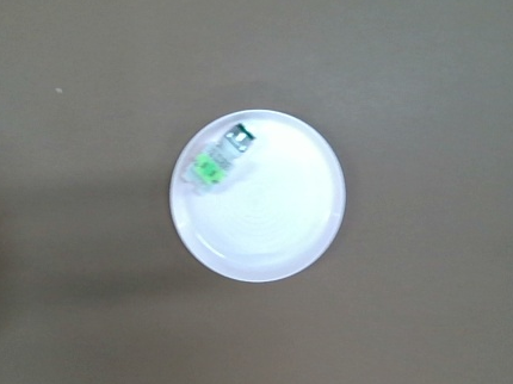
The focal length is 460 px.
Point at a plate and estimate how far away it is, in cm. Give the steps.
Pixel: (264, 223)
Opposite edges: (170, 196), (344, 196)
Apparent size = 344 - 170 = 174 px
True size ≈ 18.7 cm
Depth = focal length · true size / apparent size = 460 · 18.7 / 174 = 49.4 cm
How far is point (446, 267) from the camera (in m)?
0.52
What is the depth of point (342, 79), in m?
0.47
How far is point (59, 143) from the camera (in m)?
0.50
